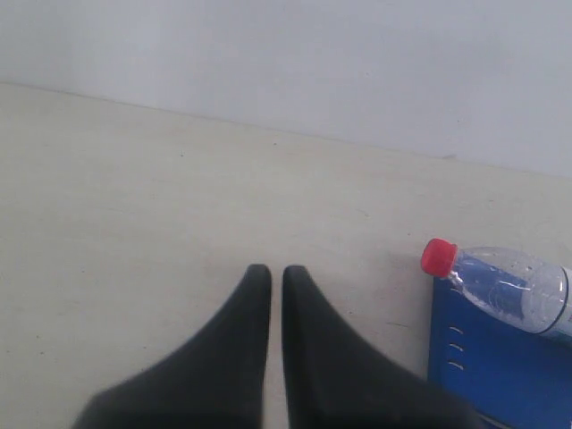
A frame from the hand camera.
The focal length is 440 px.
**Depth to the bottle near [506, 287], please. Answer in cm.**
35.7 cm.

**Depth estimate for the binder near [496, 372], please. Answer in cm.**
35.7 cm.

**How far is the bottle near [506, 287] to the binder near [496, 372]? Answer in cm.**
6.9 cm.

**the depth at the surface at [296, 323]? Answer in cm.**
8.2 cm.

